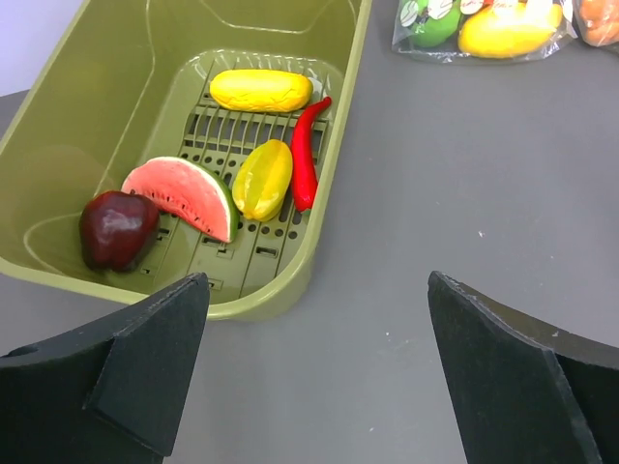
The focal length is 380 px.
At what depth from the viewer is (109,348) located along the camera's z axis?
8.0 cm

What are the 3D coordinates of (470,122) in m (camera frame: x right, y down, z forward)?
(0.199, -0.141, 0.479)

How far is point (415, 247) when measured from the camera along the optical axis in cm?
42.6

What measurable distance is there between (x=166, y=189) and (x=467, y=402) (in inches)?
15.13

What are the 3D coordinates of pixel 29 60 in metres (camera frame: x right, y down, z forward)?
(-0.397, -0.240, 0.521)

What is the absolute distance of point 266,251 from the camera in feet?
1.366

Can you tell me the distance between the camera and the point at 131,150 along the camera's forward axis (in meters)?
0.451

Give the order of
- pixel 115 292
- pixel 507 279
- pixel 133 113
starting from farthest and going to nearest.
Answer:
1. pixel 133 113
2. pixel 507 279
3. pixel 115 292

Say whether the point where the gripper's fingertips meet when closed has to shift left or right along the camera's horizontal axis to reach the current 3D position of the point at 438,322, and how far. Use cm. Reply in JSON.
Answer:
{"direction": "right", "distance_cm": 4.4}

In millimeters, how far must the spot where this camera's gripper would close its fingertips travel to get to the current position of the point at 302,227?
274

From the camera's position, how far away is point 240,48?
0.505m

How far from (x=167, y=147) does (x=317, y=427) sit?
369mm

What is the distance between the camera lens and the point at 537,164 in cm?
45.2

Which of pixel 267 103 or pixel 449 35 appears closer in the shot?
pixel 267 103

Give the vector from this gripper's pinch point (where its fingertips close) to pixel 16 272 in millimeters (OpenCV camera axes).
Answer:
(-213, 9, 117)

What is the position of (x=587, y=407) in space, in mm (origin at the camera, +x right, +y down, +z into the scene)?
(44, 28, 60)

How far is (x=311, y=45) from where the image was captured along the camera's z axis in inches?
18.74

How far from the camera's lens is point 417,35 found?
0.485 meters

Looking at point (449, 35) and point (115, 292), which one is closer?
point (115, 292)

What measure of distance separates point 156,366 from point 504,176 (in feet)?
1.483

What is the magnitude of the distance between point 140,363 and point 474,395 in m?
0.089

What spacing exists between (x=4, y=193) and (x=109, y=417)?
32.2 cm

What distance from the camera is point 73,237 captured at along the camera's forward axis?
375 mm

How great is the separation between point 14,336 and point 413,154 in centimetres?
51.4

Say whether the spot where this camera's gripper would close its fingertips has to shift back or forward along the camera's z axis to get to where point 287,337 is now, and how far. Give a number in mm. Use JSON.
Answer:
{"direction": "forward", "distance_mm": 253}

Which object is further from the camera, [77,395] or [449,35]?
[449,35]

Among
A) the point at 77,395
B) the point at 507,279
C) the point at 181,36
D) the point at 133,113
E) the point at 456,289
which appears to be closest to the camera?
the point at 77,395
